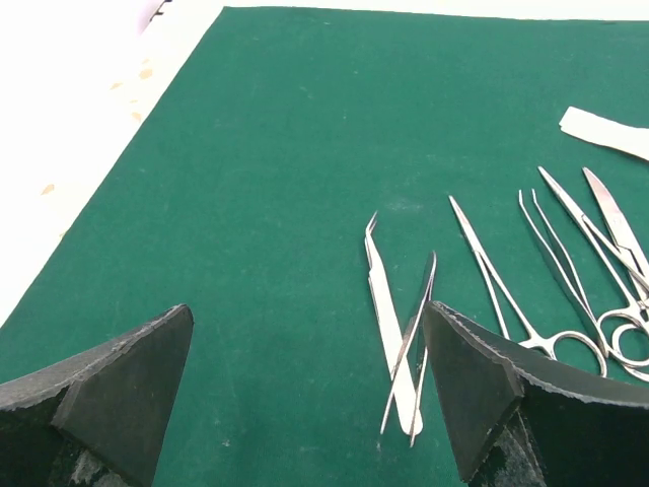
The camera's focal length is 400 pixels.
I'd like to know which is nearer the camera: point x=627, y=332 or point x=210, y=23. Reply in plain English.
Point x=627, y=332, I think.
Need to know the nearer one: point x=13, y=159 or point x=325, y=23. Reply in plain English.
I'd say point x=13, y=159.
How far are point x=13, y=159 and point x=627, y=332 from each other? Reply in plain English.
Just about 43.3 cm.
